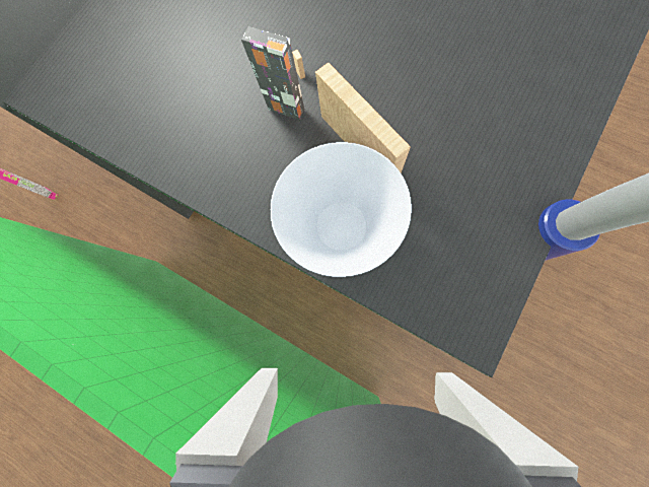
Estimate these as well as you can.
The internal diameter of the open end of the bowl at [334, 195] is 0.208 metres.
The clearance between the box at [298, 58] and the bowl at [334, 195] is 0.226 metres.
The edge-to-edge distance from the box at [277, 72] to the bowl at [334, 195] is 0.130 metres.
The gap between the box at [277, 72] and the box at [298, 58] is 0.061 metres.
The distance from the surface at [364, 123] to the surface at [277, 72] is 0.170 metres.
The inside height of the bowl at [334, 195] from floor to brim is 0.110 metres.
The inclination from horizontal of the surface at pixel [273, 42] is 0 degrees.
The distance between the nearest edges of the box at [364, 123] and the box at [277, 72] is 0.039 metres.
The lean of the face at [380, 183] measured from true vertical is 28 degrees.
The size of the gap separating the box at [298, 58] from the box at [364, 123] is 0.093 metres.
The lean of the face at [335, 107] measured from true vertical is 0 degrees.
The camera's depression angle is 77 degrees.
